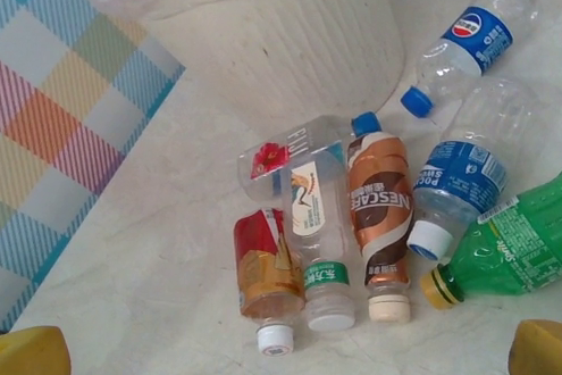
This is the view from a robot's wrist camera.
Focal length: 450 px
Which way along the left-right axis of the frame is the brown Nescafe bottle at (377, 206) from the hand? Right.
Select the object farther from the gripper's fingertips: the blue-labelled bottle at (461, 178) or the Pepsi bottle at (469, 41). The Pepsi bottle.
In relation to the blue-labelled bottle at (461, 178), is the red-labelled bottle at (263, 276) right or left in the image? Left.
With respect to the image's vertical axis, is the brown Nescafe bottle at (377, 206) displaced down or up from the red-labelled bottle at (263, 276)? Up.
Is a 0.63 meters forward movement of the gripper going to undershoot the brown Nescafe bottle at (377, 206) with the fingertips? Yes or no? No.
